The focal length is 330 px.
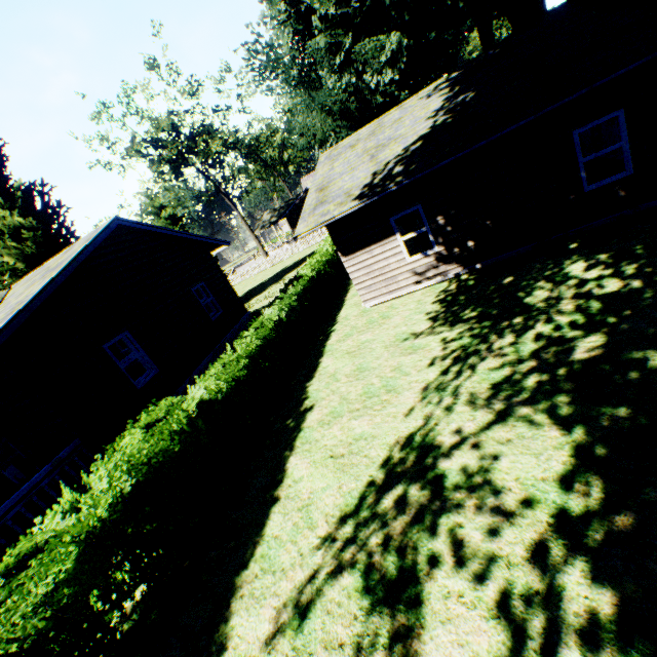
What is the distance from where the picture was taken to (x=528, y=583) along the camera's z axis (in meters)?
3.31

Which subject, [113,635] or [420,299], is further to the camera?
[420,299]

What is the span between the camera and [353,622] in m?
3.74

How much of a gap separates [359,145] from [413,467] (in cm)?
1202

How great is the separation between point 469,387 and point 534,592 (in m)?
3.32

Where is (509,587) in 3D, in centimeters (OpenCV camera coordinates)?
(185, 264, 335)

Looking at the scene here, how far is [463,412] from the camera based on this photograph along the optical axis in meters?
5.68

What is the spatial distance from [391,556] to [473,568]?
0.99 metres

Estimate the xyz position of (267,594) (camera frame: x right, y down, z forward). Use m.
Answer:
(-0.84, 3.67, 4.52)

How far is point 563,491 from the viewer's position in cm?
388

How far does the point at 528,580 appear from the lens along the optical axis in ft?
10.9

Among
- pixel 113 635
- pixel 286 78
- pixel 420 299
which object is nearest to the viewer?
pixel 113 635

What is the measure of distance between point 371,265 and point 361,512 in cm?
832

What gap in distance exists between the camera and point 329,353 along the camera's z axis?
34.4ft

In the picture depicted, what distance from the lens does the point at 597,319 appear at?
605 centimetres

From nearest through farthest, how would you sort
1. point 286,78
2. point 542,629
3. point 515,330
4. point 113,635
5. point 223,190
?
point 542,629, point 113,635, point 515,330, point 286,78, point 223,190

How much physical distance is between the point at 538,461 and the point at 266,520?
437 cm

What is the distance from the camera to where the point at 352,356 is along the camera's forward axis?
31.2ft

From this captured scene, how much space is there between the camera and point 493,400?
558 cm

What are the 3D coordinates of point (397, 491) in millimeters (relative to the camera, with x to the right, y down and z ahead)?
(1044, 2451, 4949)

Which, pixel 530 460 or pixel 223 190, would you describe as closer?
pixel 530 460

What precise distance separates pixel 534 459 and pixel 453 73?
544 inches

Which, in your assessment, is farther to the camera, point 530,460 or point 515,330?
point 515,330
